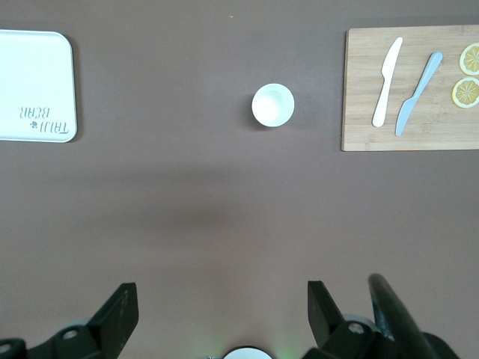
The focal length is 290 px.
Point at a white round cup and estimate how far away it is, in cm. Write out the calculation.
Pixel: (273, 101)
Edges: (272, 83), (272, 126)
Size in pixels = 126 - 83 = 43 px
True size ≈ 7.9 cm
Depth = focal length · true size / size in pixels = 290 · 7.9 / 43 = 53.3 cm
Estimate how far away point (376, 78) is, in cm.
57.3
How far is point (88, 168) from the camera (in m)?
0.631
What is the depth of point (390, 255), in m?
0.648
